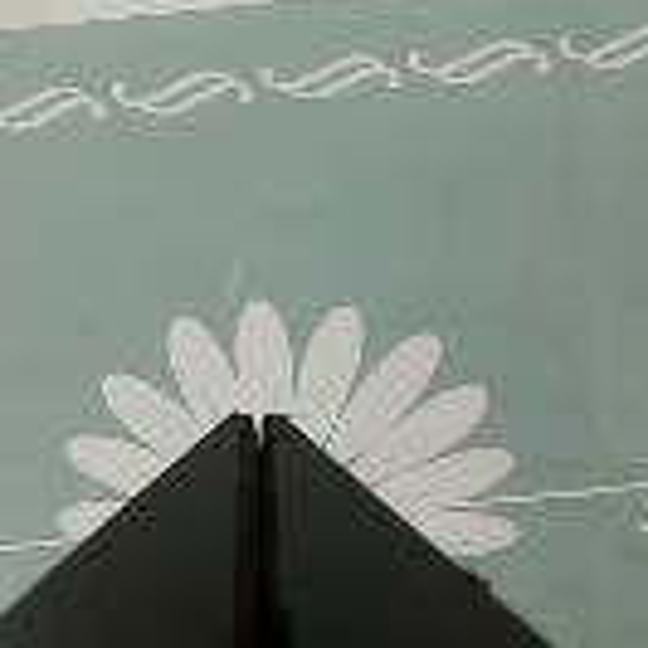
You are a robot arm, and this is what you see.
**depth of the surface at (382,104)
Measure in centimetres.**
27.8 centimetres

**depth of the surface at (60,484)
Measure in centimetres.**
30.4 centimetres

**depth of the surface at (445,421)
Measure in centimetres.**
30.6 centimetres

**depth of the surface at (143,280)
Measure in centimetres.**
28.8 centimetres

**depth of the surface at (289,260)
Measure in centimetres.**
28.9 centimetres

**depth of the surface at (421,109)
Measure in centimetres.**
27.9 centimetres

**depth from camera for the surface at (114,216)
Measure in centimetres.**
28.2 centimetres

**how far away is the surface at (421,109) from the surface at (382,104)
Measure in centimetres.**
0.9 centimetres

